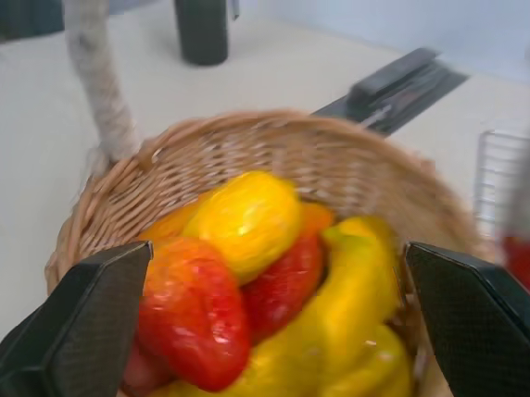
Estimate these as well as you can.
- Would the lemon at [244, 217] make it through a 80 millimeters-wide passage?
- yep
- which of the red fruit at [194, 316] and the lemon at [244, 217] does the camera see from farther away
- the lemon
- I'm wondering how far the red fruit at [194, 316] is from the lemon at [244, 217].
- 2.3 inches
